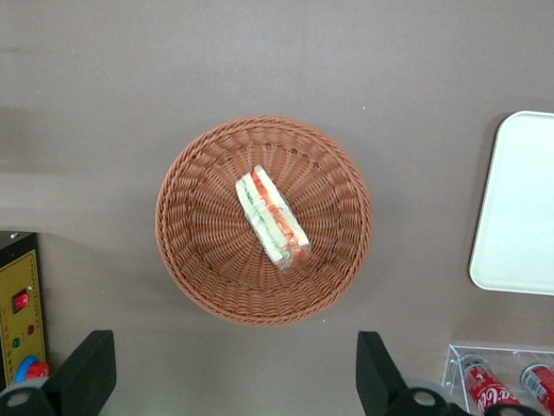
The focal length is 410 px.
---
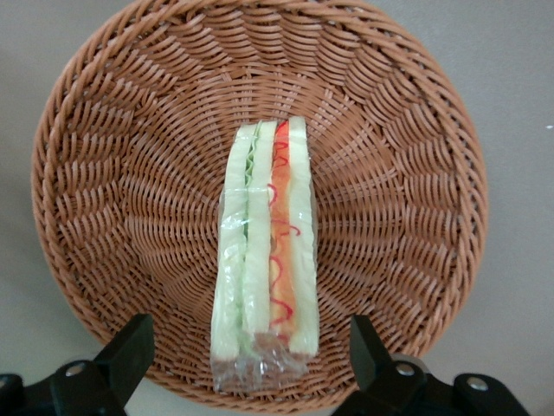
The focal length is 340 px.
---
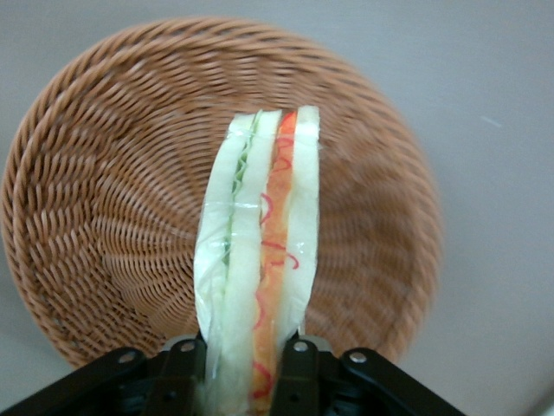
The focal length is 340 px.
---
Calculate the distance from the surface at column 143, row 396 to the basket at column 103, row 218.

20.0 centimetres

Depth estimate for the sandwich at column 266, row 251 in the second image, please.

15.8 centimetres

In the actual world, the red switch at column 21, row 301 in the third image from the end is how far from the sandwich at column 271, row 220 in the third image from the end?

38.7 centimetres

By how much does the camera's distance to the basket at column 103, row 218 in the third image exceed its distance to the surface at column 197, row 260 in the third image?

13.6 centimetres

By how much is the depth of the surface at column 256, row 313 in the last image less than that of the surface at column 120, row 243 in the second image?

14.9 centimetres

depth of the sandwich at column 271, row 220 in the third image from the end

50.4 centimetres

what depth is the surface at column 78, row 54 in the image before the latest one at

19.7 centimetres

